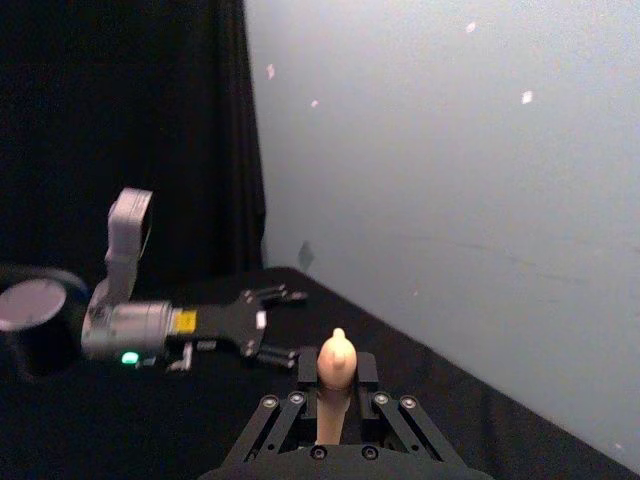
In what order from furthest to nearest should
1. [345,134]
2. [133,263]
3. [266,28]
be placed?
[266,28] → [345,134] → [133,263]

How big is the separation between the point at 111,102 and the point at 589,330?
0.941m

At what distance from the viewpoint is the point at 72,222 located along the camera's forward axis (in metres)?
0.857

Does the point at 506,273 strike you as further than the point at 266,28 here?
No

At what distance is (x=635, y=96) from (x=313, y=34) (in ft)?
1.769

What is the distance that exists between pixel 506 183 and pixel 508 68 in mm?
126

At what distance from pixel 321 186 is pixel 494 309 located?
410 mm

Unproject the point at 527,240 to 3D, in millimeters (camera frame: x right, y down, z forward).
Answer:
(239, 0, 446)

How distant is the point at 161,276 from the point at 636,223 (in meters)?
0.918

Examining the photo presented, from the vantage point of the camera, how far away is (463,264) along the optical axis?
52.7 centimetres

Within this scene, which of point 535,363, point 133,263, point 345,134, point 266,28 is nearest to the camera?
point 133,263

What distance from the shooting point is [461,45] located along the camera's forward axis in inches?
18.67

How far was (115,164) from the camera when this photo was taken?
0.875 m

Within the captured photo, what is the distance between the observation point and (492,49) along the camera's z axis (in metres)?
0.442

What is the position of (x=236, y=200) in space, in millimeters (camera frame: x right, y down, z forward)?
(-205, -100, 992)

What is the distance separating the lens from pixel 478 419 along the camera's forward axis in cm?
44.9

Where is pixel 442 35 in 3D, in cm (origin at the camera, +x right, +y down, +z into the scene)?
(15.7, -25.9, 49.3)

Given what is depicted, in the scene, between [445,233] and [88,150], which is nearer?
[445,233]

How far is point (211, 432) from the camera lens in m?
0.436

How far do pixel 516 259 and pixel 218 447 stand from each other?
1.294 feet

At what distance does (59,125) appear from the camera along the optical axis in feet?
2.663

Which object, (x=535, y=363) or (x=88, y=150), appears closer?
(x=535, y=363)

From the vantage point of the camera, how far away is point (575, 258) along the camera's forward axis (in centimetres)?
40.5
